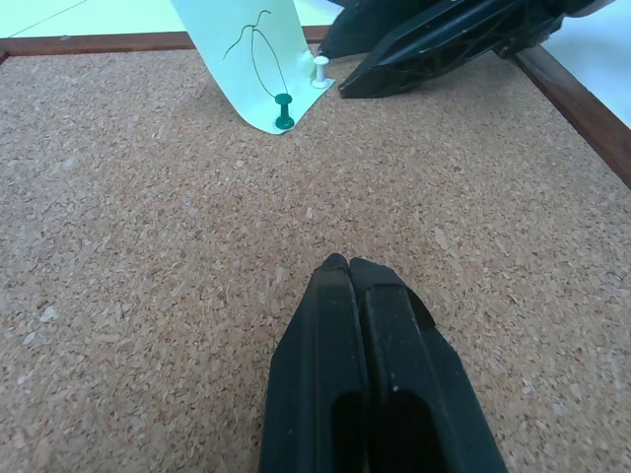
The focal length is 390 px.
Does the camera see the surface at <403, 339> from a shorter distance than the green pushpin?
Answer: yep
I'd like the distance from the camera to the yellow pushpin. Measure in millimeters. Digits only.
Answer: not in this picture
